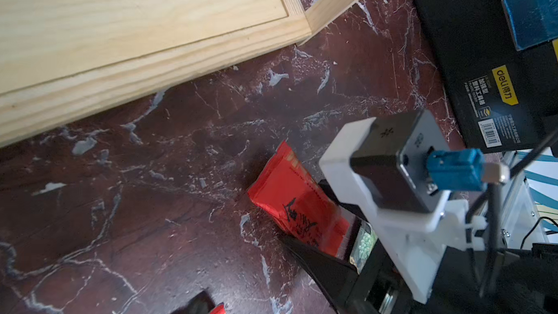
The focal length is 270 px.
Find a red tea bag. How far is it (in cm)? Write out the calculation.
Pixel: (285, 191)
Opposite edges: (282, 229), (319, 187)
Size in pixels = sqrt((319 - 282)^2 + (229 - 187)^2) = 56 px
Actual size: about 4.6 cm
Distance = focal length * actual size / size in pixels = 270 * 4.6 / 56 = 22.2 cm
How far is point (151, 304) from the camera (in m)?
0.172
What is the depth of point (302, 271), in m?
0.240
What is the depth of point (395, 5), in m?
0.393
